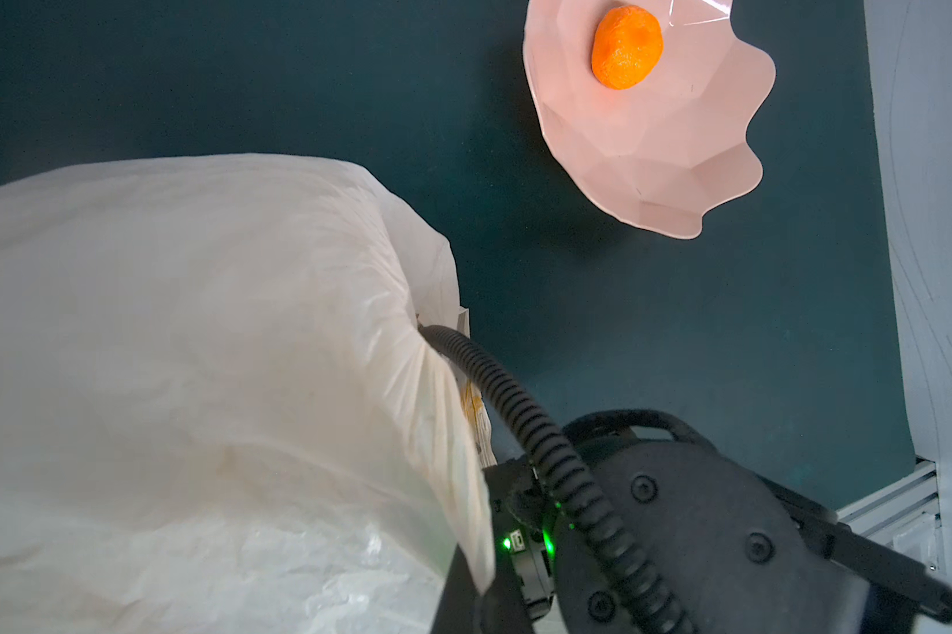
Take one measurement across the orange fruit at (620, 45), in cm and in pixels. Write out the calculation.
True size ≈ 5.6 cm
Opposite edges: (595, 32), (656, 63)
Size in the image = √((656 − 595)² + (63 − 32)²) = 68 px
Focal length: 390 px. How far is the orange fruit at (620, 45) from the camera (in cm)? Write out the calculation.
Depth = focal length × true size ÷ size in the image = 390 × 5.6 ÷ 68 = 32.1 cm
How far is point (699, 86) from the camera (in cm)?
36.1
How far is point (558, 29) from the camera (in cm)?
31.3
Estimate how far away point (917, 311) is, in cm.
49.3
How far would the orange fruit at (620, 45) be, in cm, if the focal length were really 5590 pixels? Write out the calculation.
Depth = focal length × true size ÷ size in the image = 5590 × 5.6 ÷ 68 = 460.4 cm
